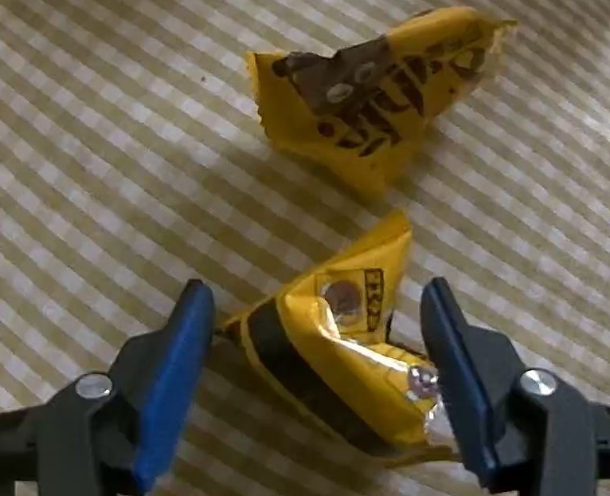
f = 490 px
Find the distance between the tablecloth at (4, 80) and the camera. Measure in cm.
Approximately 13.1 cm.

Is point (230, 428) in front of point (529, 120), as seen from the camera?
Yes.

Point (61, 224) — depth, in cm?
Approximately 12.8 cm.

